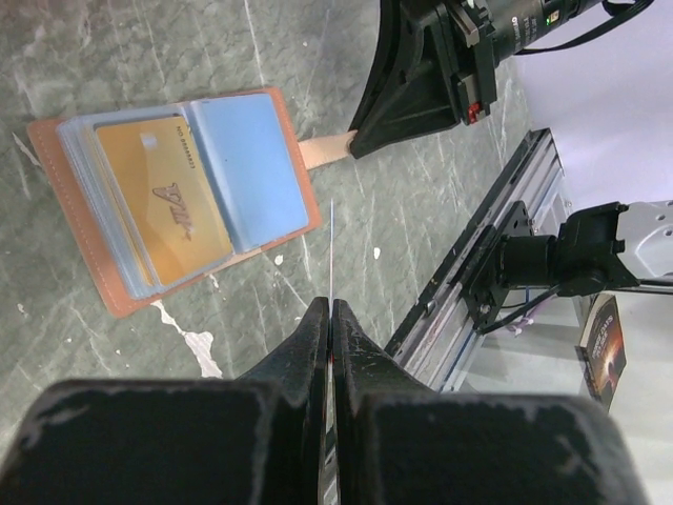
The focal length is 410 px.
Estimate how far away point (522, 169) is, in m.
0.605
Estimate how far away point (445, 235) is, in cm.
45.2
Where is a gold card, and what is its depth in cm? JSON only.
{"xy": [153, 155], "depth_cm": 22.1}
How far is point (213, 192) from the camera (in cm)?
25.4
